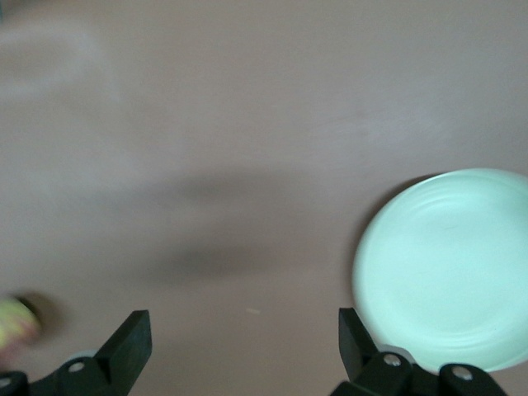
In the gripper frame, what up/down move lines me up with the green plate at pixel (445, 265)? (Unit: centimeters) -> Move the gripper 3.7 centimeters down.
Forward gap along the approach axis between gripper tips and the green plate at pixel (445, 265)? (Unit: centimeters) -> Still 18.9 centimeters.
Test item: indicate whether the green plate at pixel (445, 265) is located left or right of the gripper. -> The answer is right.
